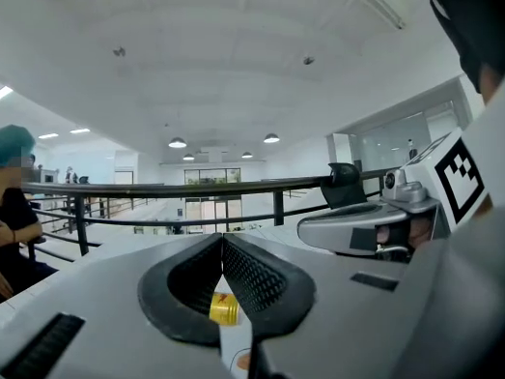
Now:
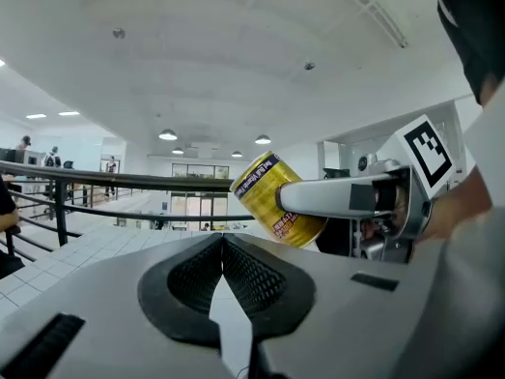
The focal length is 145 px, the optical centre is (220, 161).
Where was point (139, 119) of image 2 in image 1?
[148, 130]
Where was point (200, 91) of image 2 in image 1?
[204, 97]
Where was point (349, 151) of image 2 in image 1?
[359, 141]
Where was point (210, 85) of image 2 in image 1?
[214, 90]
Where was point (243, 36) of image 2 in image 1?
[239, 38]
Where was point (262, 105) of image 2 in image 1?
[266, 104]
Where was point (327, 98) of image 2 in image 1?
[331, 89]
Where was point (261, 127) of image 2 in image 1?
[268, 126]
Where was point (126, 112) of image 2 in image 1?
[134, 125]
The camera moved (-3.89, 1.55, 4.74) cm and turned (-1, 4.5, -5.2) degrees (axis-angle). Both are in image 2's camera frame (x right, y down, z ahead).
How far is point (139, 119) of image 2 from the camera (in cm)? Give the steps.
Match in image 1: (148, 130)
Lens distortion: too large to triangulate
Estimated depth ≈ 485.2 cm
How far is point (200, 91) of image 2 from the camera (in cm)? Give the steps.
Match in image 1: (204, 97)
Lens distortion: small
Without the rotation = (204, 97) rotated by (1, -4.5, 5.2) degrees = (198, 92)
Disparity in x = 198 - 200 = -2 px, too small to triangulate
Estimated depth ≈ 396.0 cm
